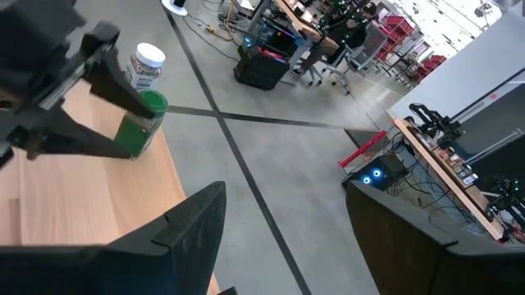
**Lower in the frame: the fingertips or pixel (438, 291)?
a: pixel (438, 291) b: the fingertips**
a

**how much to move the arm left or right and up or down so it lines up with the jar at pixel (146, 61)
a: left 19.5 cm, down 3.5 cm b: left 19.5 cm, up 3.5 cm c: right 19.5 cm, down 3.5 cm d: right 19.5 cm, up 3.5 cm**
b

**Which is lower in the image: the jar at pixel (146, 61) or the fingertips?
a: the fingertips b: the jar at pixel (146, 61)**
a

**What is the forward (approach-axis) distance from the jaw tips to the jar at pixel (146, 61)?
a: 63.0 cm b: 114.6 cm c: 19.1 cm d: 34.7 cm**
d

